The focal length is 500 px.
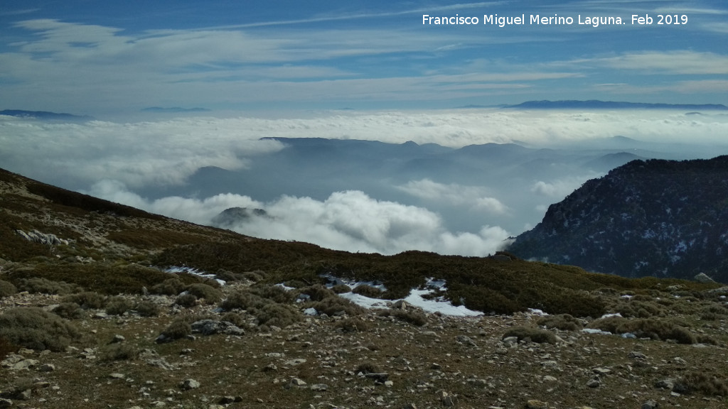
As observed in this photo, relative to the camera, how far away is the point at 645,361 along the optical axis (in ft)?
49.2

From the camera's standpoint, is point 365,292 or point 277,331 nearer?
point 277,331

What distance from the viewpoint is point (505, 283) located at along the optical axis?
29.1 m

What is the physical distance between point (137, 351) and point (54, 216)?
2052 inches

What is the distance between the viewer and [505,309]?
25.2m

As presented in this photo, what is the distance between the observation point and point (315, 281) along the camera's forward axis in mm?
28844

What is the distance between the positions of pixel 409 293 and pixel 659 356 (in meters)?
13.1

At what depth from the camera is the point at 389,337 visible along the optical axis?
17.8m

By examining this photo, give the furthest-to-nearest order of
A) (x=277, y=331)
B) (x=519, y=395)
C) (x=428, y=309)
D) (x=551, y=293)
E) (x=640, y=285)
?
(x=640, y=285)
(x=551, y=293)
(x=428, y=309)
(x=277, y=331)
(x=519, y=395)

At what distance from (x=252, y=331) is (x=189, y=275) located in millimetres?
14944

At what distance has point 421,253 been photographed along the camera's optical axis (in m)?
44.6

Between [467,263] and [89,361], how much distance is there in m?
26.9

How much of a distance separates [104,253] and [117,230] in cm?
1527

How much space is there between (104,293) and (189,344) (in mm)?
10428

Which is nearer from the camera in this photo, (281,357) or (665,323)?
(281,357)

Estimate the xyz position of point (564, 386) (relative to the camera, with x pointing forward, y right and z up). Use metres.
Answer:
(12.50, 4.95, -4.51)

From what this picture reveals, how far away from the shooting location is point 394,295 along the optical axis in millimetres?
26531

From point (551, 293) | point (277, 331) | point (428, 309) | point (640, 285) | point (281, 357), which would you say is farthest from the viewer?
point (640, 285)

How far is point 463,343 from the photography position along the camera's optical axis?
1738 cm

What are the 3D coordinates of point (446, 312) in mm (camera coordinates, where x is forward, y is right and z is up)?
(23969, 3897, -5146)

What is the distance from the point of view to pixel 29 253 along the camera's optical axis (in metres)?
37.3

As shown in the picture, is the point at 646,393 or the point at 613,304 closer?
the point at 646,393

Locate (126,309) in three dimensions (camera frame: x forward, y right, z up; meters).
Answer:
(20.38, -9.57, -4.23)
